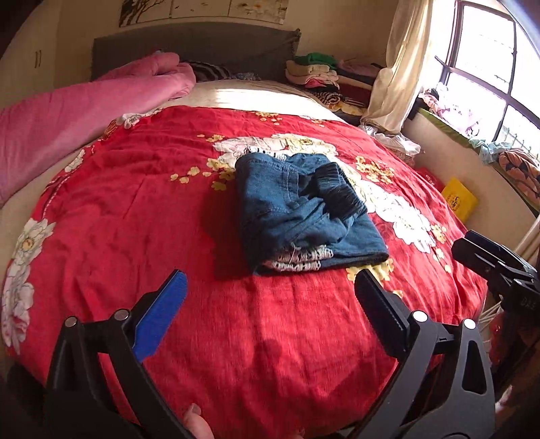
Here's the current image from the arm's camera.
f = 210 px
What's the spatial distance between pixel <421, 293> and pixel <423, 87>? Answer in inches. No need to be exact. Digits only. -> 88
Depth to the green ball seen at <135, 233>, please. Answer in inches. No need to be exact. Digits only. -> Not in view
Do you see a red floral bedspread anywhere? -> Yes
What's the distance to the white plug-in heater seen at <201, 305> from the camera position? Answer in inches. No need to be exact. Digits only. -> Not in the image
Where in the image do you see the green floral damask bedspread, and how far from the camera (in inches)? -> Green floral damask bedspread not visible
